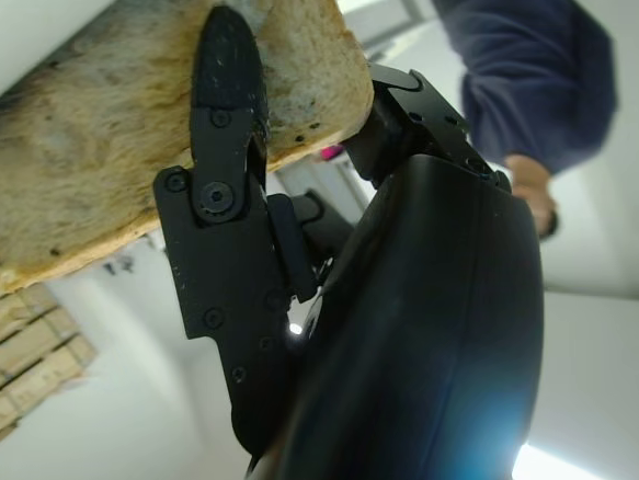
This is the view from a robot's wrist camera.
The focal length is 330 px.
Q: How far away from the viewer does the spot at (246, 310) sit?
A: 7.2 cm
Q: Camera-to-spot at (397, 392) range?
A: 5.5 cm
Q: Which sits in front relative to the camera, the spot at (235, 227) or the spot at (307, 79)?
A: The spot at (235, 227)
Q: Distance of the spot at (248, 426) from the lens?
A: 6.9 cm
Q: How far does the camera sit from the spot at (217, 275)?
A: 7.3 cm
Q: please estimate depth for the spot at (259, 353)
A: 7.1 cm
Q: Using depth, how far is the spot at (397, 392) from the spot at (235, 227)?
A: 4.7 cm
Q: Tell me how far it is between the spot at (248, 426) and the spot at (217, 275).
A: 3.2 cm
